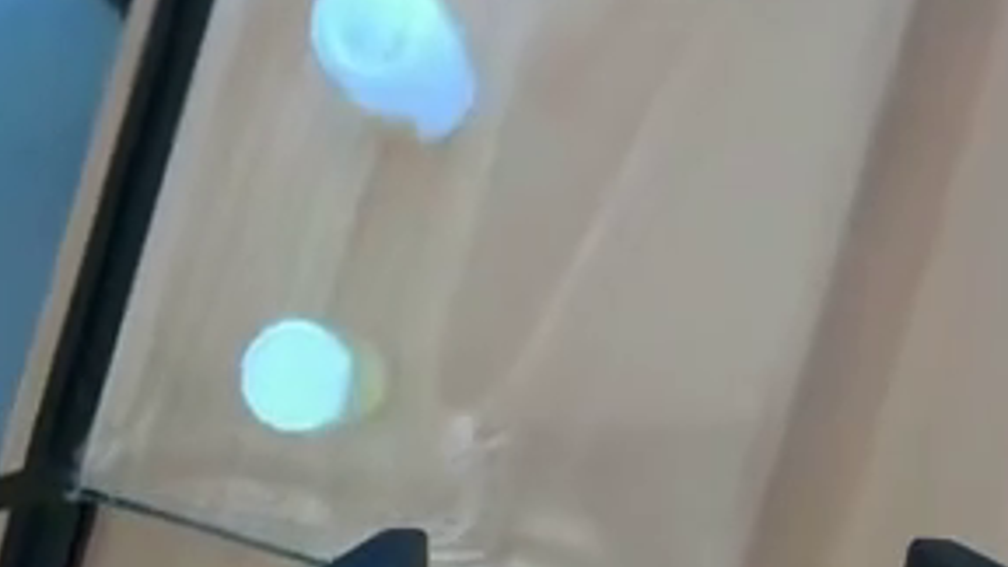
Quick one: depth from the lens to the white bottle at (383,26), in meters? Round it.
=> roughly 0.27m
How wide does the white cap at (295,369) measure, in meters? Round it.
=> roughly 0.03m
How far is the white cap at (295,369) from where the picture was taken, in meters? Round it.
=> roughly 0.27m
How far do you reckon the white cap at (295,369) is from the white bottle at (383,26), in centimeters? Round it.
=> roughly 9cm
